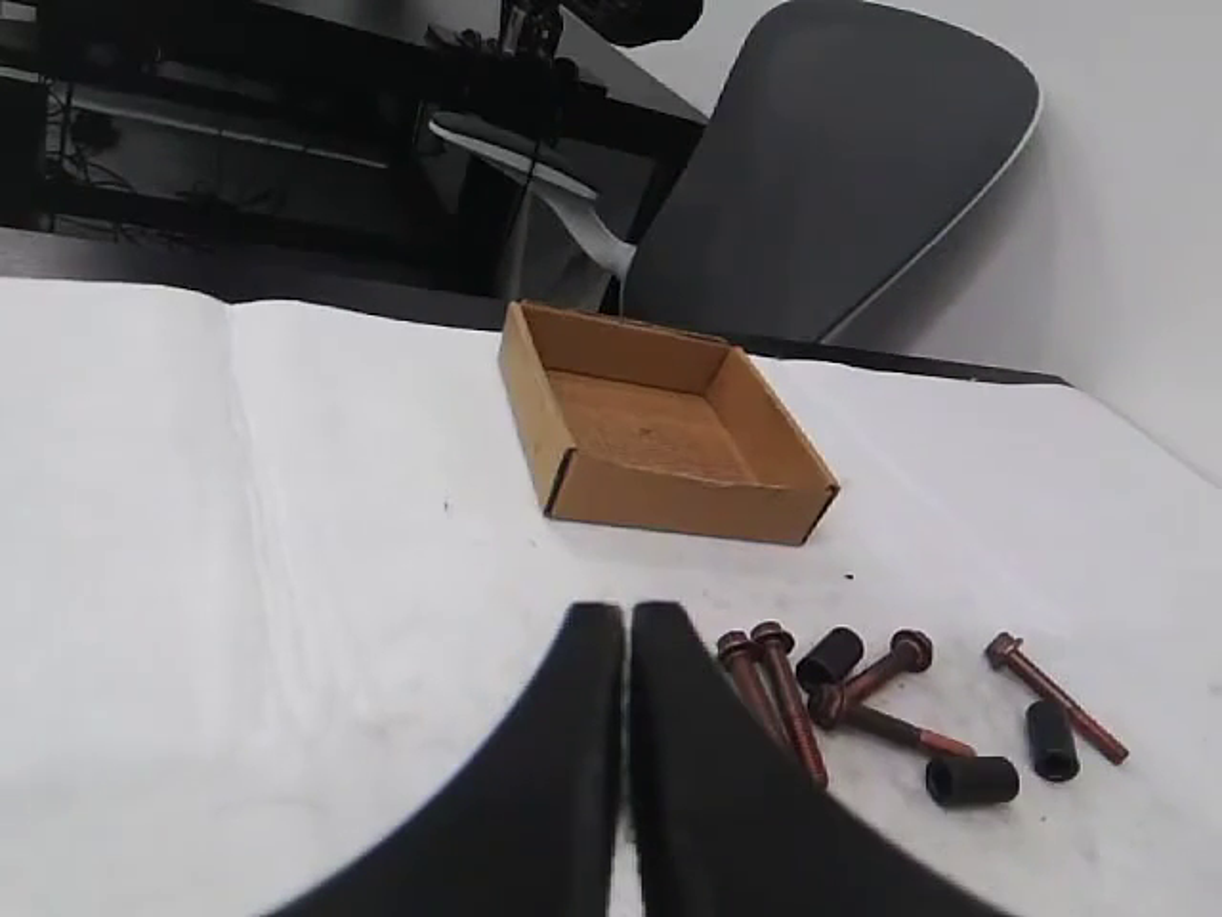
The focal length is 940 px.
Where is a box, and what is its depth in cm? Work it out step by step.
Position in the image: (652, 428)
Edge pixels: (511, 405), (824, 460)
Apparent size = √((824 − 511)² + (460 − 405)²) = 318 px
True size ≈ 16.8 cm
Distance from the camera = focal length × true size ÷ apparent size = 940 × 16.8 ÷ 318 = 49.7 cm
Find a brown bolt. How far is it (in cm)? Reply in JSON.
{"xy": [1003, 650], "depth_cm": 45.0}
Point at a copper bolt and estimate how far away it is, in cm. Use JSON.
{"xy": [736, 648], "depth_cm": 38.0}
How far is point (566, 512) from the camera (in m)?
0.43
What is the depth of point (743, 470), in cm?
53.8
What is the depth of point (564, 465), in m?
0.42
